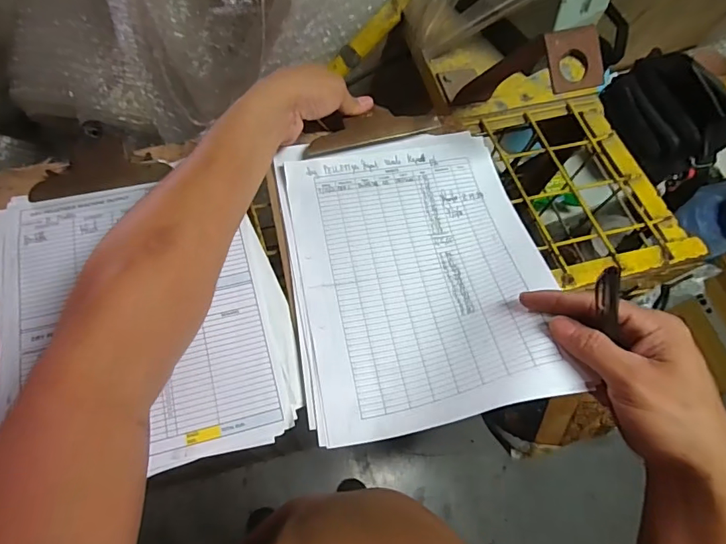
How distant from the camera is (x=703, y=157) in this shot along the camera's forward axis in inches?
35.24

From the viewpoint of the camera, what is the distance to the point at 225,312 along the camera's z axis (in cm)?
40.4

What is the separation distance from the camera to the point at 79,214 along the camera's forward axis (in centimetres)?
42.3

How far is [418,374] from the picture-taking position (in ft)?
1.298

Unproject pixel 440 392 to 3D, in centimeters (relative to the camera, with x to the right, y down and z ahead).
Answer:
(6.2, 9.9, 38.2)

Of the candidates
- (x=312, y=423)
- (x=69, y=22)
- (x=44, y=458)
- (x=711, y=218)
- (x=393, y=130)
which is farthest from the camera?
(x=711, y=218)

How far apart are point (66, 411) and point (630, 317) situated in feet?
1.196

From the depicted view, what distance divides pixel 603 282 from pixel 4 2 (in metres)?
1.443

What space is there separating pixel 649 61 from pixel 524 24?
50.6 cm

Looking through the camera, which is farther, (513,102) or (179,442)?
(513,102)

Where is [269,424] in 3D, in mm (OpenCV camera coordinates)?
(-76, 124, 368)

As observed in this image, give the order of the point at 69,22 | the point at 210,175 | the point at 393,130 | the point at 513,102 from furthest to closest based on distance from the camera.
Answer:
the point at 69,22
the point at 513,102
the point at 393,130
the point at 210,175

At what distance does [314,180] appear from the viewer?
1.533ft

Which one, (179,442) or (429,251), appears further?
(429,251)

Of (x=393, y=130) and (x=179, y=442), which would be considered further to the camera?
(x=393, y=130)

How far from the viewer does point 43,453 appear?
8.43 inches

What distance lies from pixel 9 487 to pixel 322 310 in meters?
0.259

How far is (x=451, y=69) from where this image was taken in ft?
1.893

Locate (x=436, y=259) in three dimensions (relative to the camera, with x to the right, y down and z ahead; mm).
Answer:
(70, -12, 450)

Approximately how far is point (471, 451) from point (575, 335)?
4.506 feet

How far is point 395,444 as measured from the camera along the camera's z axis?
1.558m

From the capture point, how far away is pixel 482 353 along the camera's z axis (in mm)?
388

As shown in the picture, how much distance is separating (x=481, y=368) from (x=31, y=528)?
308 millimetres
